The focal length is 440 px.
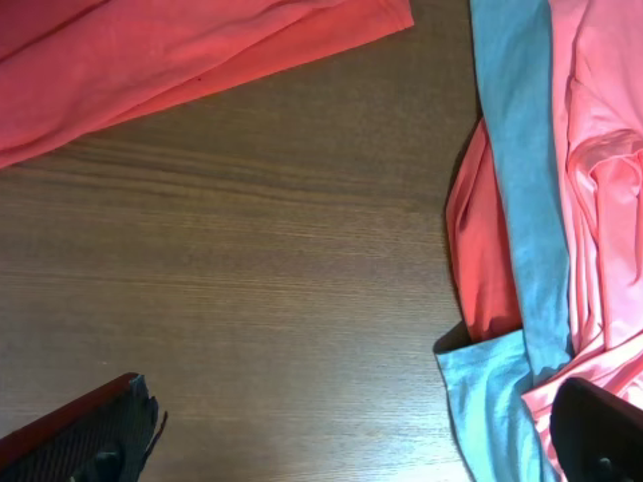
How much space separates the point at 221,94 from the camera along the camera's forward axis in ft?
1.140

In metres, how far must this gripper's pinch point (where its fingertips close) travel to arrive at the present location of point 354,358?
0.278

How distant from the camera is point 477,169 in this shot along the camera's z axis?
14.35 inches

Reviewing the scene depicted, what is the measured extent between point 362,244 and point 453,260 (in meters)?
0.081

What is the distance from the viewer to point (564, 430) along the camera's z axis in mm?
88

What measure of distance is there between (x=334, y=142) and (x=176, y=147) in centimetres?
12.4

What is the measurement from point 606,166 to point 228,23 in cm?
33.3

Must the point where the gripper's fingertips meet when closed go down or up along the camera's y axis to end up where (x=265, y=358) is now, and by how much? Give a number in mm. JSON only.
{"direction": "down", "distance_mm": 60}

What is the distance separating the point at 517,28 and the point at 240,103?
25.0 cm

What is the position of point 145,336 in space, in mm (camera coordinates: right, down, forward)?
(-135, 74, 344)

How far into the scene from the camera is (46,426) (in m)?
0.070

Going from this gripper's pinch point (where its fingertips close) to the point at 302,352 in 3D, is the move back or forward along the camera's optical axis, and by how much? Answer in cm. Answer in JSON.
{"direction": "forward", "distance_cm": 26.4}

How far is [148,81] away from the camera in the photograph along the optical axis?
341 millimetres

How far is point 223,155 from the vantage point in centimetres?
34.8

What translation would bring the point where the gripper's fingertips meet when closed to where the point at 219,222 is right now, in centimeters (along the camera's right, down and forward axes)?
(-8.6, -4.9, 25.4)

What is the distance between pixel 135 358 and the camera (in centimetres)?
34.3

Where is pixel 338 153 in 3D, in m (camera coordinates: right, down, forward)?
(0.014, -0.072, 0.359)

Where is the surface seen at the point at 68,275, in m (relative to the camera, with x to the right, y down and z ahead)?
(-0.188, 0.026, 0.336)

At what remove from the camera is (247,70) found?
1.147 ft

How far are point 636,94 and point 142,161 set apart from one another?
414 mm

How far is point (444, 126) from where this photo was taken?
37.0 cm

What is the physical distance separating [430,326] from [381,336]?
0.045 m
